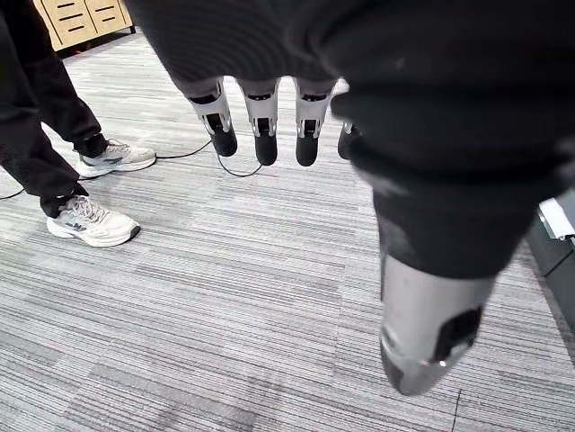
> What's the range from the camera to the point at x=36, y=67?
approx. 83.7 cm
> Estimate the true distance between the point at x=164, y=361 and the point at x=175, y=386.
approx. 6.0 cm
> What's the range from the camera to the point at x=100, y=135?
approx. 110.4 cm
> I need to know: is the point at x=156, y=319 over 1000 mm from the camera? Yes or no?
no
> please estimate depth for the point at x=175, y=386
approx. 52.8 cm
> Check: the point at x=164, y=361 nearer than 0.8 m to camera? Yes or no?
yes
